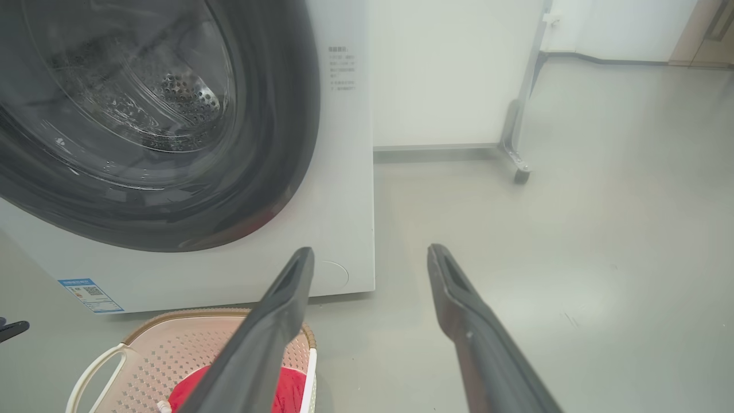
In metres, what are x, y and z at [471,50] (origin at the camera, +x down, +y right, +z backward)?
(-0.572, 0.336, -0.902)

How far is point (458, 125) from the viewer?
1.076 meters

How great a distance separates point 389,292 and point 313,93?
0.461 metres

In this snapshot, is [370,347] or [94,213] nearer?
[94,213]

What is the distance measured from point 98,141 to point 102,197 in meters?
0.077

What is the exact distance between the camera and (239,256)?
51.7 centimetres

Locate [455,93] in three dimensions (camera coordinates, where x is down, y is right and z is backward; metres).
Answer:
(-0.476, 0.309, -0.993)

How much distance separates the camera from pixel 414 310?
59.4cm

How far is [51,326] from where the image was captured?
2.023 feet

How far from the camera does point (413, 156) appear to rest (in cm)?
114.2

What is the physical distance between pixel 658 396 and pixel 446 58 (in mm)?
967

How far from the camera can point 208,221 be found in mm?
420

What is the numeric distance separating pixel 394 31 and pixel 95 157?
2.727 feet

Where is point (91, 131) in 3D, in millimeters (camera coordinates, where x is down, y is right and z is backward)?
(-130, -365, -363)

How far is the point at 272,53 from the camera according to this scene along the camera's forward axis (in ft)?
0.905

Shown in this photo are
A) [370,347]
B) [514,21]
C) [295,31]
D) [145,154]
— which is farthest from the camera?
[514,21]

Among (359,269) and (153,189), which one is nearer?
(153,189)

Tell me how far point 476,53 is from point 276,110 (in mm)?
866

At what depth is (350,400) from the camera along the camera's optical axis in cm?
48.3

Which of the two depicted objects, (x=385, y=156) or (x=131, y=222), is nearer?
(x=131, y=222)

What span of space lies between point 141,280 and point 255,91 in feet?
1.494

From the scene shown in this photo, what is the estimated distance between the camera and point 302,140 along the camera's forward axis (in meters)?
0.334

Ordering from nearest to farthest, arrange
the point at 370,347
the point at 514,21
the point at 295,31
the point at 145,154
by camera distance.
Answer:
the point at 295,31 → the point at 145,154 → the point at 370,347 → the point at 514,21
